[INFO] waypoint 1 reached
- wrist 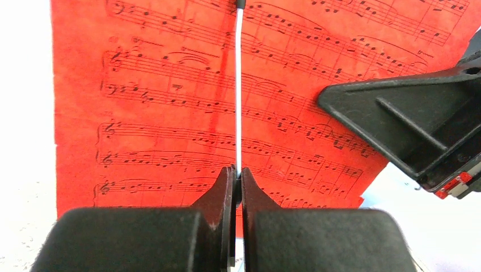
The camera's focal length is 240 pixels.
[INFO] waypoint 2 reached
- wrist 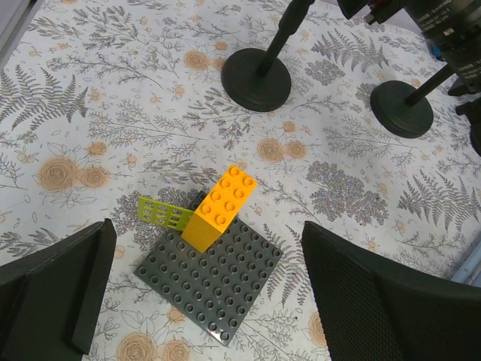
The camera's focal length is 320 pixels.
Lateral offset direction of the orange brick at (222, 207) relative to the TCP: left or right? right
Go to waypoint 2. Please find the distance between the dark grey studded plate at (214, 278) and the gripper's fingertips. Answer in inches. 9.2 inches
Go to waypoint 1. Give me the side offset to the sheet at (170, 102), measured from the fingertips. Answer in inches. left 1.6 inches
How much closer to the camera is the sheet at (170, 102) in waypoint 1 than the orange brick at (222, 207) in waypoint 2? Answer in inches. 5.9 inches
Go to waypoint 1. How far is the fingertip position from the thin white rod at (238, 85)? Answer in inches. 2.0 inches
